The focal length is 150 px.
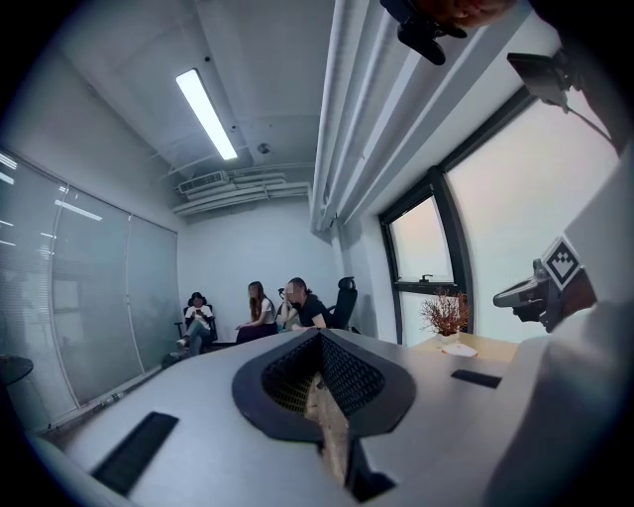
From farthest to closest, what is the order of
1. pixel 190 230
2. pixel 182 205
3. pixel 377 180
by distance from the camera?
pixel 190 230 → pixel 182 205 → pixel 377 180

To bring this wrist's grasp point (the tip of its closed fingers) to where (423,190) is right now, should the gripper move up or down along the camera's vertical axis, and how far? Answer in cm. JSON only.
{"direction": "up", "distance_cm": 58.3}

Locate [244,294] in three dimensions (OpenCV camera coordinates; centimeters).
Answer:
(-132.6, 72.6, 255.2)

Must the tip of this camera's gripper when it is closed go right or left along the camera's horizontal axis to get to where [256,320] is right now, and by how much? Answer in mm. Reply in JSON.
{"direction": "left", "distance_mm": 866}

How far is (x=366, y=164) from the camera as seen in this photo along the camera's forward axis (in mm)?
1166

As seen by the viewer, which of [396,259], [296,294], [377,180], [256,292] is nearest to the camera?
[377,180]

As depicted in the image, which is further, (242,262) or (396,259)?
(242,262)

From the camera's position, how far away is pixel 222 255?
2.60m

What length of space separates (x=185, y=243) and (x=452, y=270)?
4042 mm

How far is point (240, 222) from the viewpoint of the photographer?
274.3 centimetres

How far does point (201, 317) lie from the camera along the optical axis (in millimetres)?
2035

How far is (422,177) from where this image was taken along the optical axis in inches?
39.23

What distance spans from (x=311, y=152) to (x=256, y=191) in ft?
3.91

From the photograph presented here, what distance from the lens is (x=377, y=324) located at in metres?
1.63

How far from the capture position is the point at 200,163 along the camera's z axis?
2.11m

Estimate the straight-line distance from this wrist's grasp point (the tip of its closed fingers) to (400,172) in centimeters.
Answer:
120.5

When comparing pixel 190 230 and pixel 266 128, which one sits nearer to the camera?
pixel 266 128

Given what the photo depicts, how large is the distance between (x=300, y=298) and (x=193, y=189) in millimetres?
2579

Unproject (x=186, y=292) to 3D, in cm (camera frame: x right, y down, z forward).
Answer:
(-254.6, 73.8, 236.2)

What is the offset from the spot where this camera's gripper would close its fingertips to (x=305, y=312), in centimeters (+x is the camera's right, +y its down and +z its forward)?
(-11.7, 52.0, 132.9)

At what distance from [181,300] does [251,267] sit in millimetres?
1635

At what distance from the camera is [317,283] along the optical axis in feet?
8.98

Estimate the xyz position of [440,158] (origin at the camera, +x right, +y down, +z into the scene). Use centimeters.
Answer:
(85.3, -66.5, 75.4)

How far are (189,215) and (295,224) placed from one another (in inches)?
93.37

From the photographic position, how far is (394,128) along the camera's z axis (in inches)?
30.28

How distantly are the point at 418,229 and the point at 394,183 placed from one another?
19.32 inches

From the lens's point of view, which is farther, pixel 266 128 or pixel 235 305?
pixel 235 305
